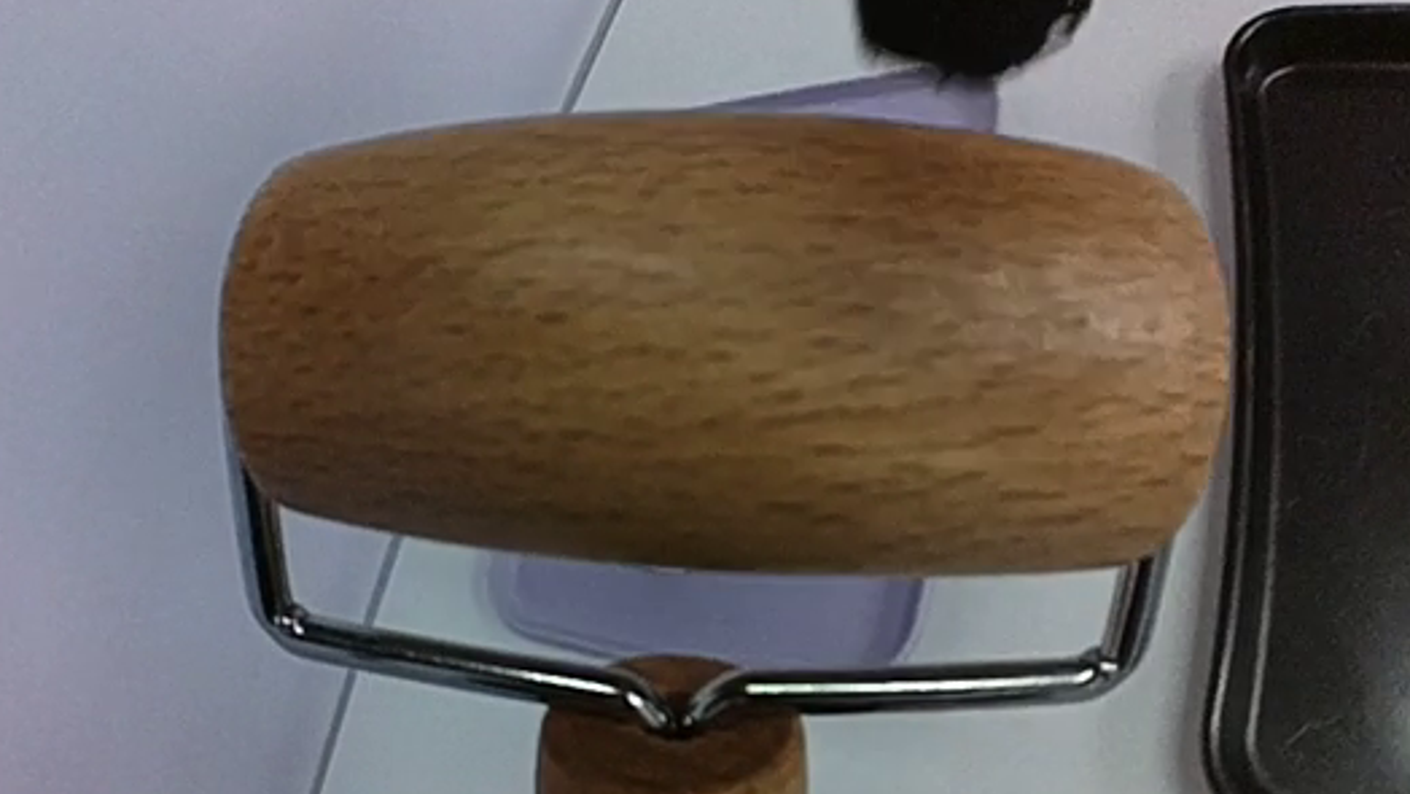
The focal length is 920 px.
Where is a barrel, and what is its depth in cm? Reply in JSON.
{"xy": [719, 348], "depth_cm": 4.7}
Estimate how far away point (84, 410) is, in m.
0.381
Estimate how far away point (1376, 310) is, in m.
0.268
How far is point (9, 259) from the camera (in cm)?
34.2
